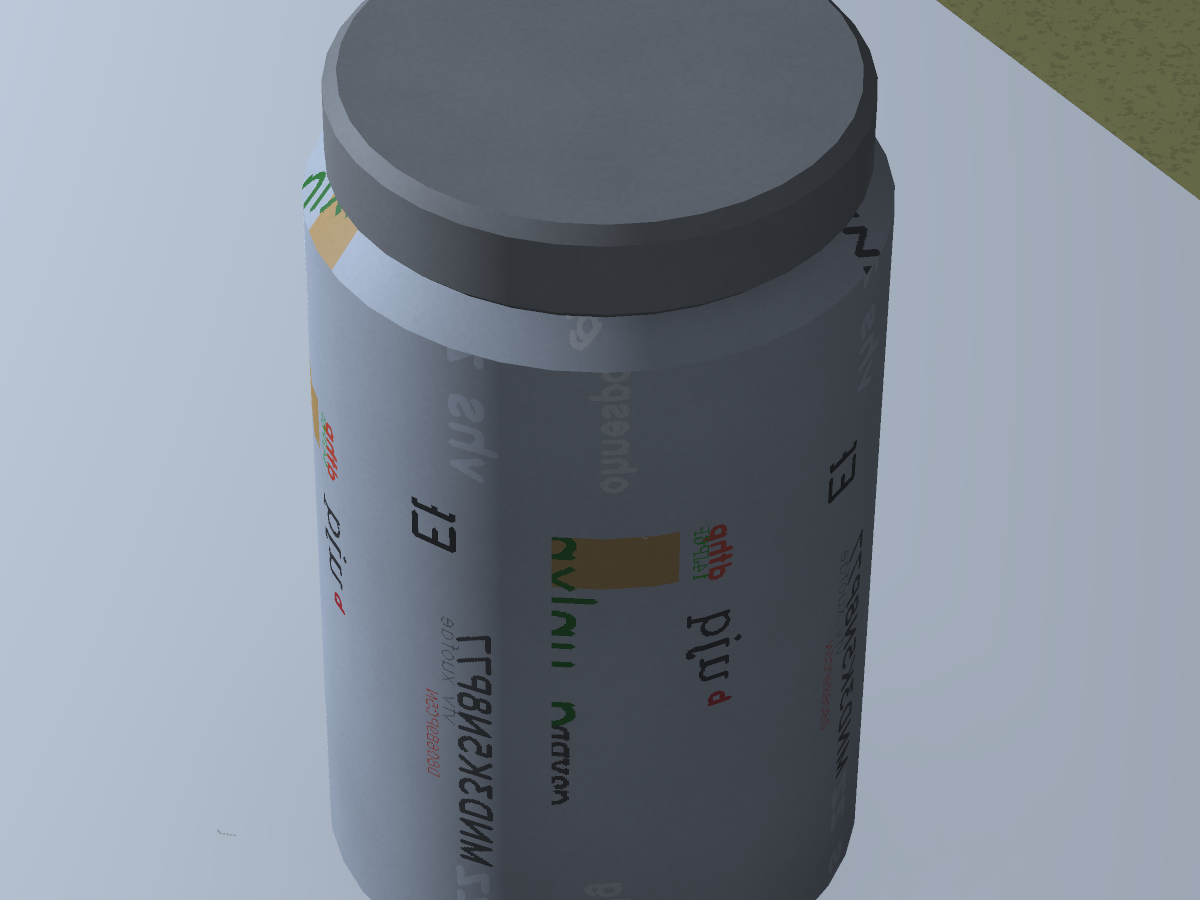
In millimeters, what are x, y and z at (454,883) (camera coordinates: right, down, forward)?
(-21, 63, 616)

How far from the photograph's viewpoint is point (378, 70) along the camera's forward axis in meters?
0.565

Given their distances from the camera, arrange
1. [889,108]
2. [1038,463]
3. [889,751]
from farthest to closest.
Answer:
[889,108]
[1038,463]
[889,751]

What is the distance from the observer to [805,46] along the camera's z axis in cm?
57.1

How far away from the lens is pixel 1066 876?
0.649 meters

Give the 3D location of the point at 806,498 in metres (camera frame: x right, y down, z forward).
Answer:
(0.028, 0.007, 0.578)

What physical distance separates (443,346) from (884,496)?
0.180m

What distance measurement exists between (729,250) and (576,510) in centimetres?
4.3

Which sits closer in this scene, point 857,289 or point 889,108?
point 857,289

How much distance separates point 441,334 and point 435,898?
106mm

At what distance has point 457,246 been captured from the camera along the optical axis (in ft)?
1.789

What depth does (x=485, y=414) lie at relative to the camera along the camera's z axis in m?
0.556

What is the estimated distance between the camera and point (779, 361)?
557 mm

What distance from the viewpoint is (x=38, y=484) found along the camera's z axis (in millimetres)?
718

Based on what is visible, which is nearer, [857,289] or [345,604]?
[857,289]

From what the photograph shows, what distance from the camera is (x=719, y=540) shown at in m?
0.571

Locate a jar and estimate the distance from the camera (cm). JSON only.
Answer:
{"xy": [596, 442], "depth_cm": 55.6}

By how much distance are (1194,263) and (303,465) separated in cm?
16.9
